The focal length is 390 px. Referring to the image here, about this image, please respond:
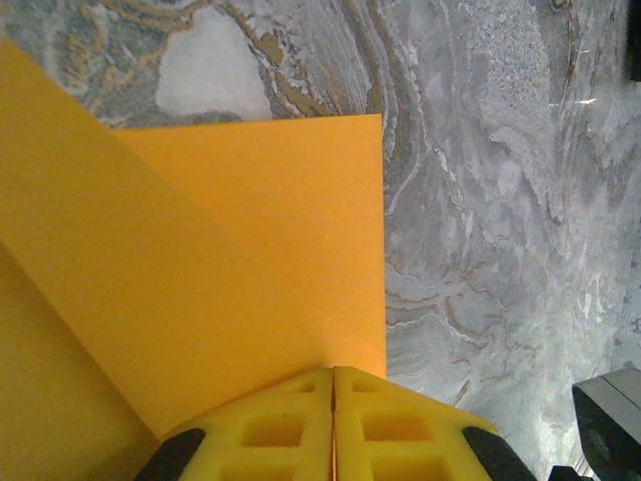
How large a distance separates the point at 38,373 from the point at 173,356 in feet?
0.06

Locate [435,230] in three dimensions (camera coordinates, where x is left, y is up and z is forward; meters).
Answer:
(-0.035, 0.003, 0.124)

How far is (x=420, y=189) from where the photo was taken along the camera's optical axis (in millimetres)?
114

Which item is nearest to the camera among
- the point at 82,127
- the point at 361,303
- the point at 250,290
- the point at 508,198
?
the point at 82,127

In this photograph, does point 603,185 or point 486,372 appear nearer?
point 486,372

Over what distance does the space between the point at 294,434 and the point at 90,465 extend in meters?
0.03

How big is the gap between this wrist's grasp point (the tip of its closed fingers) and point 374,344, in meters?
0.02

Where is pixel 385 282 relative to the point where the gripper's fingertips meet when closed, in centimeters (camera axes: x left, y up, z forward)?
(-1.5, 2.4, 1.6)

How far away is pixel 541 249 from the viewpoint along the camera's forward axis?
0.21m

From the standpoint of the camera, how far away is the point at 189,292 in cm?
6.3

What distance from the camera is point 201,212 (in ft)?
0.20

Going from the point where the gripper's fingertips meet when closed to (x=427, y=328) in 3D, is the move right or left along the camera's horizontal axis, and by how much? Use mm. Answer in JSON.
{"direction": "right", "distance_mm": 33}

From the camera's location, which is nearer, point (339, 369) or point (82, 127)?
point (82, 127)

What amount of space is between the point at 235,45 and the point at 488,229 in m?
0.12

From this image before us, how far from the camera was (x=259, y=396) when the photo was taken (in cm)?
7.4

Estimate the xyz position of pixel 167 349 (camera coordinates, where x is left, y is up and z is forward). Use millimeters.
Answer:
(25, -17, 62)

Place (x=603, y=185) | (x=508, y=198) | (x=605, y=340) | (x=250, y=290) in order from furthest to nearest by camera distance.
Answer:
(x=605, y=340) → (x=603, y=185) → (x=508, y=198) → (x=250, y=290)

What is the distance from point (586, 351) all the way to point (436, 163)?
1.132 ft

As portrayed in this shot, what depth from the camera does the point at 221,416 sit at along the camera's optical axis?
0.07 m

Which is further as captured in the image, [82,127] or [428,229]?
[428,229]

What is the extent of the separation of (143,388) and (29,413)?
14 mm

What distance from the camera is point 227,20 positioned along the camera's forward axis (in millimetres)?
64

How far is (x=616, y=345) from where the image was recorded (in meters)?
0.55

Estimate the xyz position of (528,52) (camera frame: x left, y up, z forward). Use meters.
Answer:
(-0.080, 0.074, 0.154)

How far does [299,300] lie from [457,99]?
8.2cm

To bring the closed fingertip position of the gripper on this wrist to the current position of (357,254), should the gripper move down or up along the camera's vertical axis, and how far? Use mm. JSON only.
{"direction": "up", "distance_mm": 32}

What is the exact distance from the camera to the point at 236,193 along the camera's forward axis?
2.67 inches
